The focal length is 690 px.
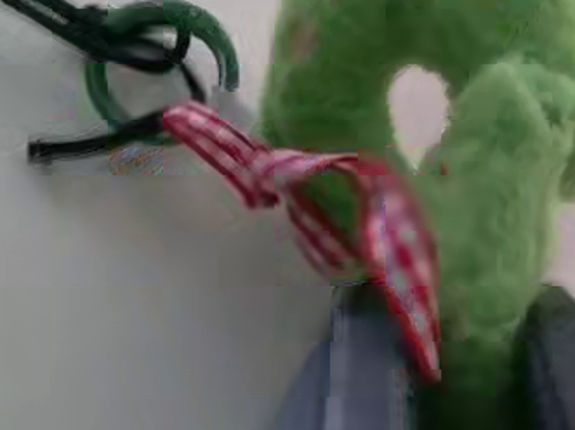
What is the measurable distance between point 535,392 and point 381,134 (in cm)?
4.4

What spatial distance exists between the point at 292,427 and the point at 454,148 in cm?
3.4

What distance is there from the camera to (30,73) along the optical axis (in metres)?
0.108

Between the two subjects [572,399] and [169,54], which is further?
[169,54]

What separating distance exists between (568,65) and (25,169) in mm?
77

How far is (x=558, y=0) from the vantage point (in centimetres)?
8.3

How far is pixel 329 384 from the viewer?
0.065 metres

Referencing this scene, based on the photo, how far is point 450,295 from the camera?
0.228 feet

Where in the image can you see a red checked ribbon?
(350,214)

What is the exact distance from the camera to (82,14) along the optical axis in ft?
0.368

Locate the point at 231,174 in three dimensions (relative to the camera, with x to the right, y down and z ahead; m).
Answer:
(-0.007, -0.005, 0.092)

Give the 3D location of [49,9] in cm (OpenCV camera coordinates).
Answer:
(-3.6, -3.1, 11.2)

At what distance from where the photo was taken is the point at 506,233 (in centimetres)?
6.9

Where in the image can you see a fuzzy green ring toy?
(462, 101)

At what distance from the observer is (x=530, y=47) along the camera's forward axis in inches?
3.24

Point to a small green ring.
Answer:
[158, 52]

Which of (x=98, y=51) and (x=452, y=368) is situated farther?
(x=98, y=51)

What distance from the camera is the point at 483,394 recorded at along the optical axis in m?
0.069
